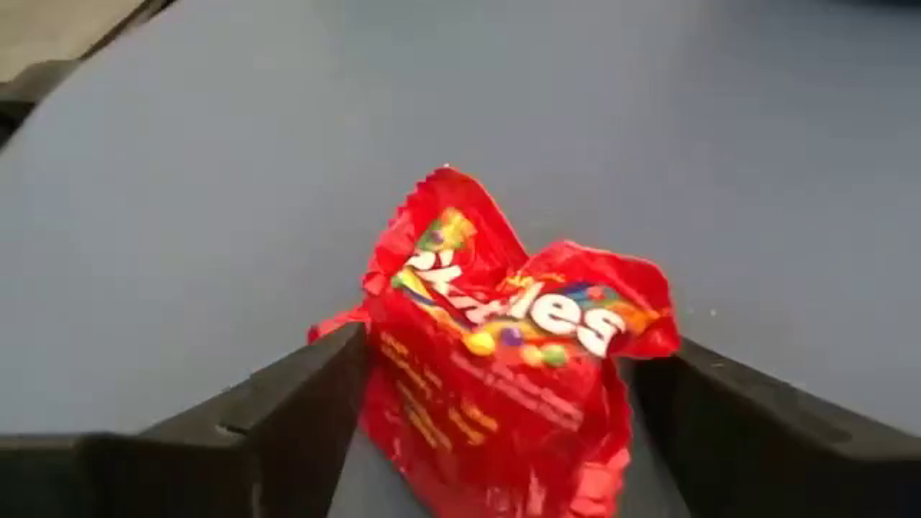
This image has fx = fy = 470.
Q1. How far would my fingertips travel in a straight line to get to the red candy wrapper, in centimetres?
A1. 2.3 centimetres

